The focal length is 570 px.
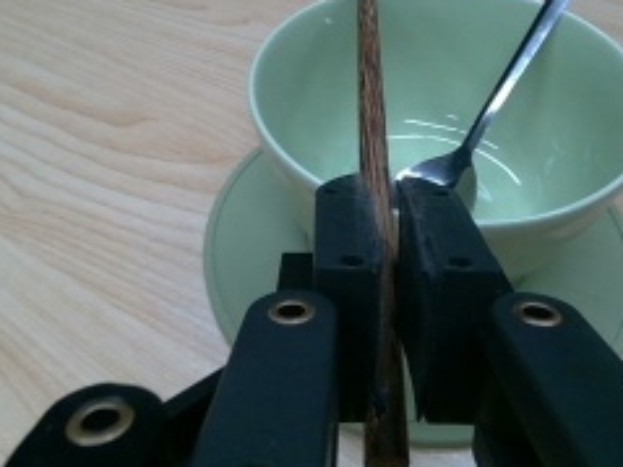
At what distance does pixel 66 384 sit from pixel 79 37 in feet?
0.713

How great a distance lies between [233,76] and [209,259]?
0.400 feet

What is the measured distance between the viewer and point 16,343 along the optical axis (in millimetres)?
197

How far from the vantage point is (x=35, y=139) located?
266 mm

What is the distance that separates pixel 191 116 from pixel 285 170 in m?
0.137

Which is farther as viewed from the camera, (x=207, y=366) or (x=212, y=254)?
(x=212, y=254)

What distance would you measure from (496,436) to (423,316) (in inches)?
0.70

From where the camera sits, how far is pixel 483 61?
21.5 centimetres

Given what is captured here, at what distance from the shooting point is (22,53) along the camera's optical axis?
12.43 inches

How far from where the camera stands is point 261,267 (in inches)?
8.15

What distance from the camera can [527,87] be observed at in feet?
0.681

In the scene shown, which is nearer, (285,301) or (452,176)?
(285,301)

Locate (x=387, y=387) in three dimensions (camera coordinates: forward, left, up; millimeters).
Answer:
(86, -11, -23)

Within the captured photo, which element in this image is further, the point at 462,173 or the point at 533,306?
the point at 462,173

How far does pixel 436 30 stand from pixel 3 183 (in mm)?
192

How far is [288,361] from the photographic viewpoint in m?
0.064

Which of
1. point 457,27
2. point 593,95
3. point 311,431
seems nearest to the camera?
point 311,431

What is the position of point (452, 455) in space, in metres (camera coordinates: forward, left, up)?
(0.166, -0.041, -0.064)

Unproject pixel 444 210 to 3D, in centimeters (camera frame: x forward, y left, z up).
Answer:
(9.2, -2.2, 0.4)

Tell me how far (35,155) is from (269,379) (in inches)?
9.33

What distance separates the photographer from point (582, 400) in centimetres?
5.7

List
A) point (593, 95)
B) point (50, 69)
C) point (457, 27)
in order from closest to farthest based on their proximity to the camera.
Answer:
point (593, 95)
point (457, 27)
point (50, 69)

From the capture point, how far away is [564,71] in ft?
0.641
